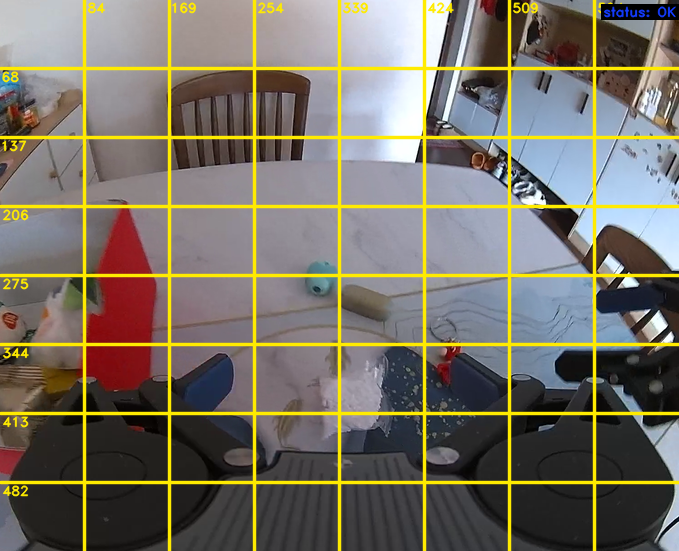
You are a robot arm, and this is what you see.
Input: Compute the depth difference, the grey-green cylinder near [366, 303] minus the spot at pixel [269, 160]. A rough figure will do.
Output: Something like -82 centimeters.
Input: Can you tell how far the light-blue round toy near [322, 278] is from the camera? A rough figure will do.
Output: Close to 33 centimeters.
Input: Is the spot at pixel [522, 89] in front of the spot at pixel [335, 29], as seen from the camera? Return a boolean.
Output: False
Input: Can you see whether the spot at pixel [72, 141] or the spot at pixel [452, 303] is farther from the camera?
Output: That would be the spot at pixel [72, 141].
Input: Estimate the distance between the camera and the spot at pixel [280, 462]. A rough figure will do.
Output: The camera is 6 centimeters from the spot at pixel [280, 462].
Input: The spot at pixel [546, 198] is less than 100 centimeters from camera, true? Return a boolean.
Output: False
